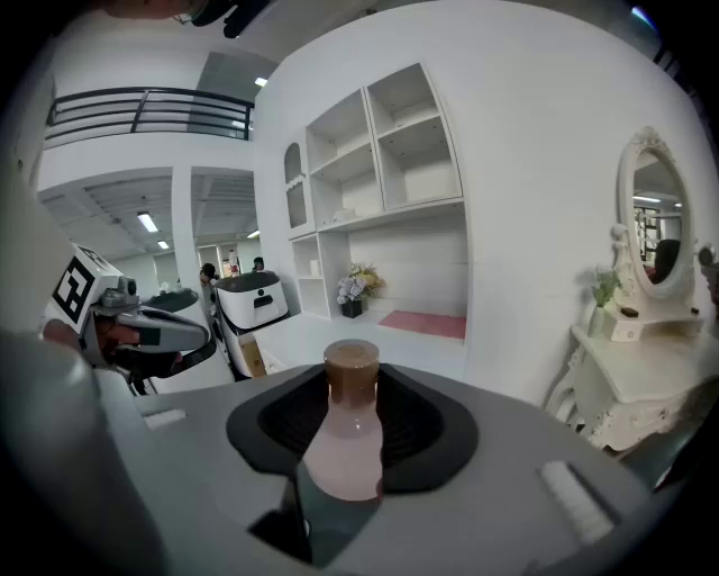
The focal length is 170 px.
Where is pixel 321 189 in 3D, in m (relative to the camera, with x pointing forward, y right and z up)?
(0.877, -0.208, 0.542)

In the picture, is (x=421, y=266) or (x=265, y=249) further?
(x=265, y=249)

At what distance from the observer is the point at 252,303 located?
1.198 metres

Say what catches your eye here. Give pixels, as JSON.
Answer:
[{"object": "small bottle", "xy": [351, 433]}]

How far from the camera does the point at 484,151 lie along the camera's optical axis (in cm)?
39.0

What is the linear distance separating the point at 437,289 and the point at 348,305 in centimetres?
48.5

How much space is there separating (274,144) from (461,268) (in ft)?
6.460

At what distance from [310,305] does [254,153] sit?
2.065 meters

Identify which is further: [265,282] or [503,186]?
[265,282]

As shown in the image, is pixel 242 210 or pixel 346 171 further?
pixel 242 210

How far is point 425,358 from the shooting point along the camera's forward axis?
52.8 centimetres

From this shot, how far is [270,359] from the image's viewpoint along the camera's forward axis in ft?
2.275

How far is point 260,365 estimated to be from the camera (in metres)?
0.967

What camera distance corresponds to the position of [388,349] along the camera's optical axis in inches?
24.44

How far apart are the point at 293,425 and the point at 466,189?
65.0 cm

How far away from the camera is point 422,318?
81.0 cm

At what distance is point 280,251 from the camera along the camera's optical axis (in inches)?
62.34

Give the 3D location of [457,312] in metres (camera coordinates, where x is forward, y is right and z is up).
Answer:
(0.768, 0.494, -0.134)
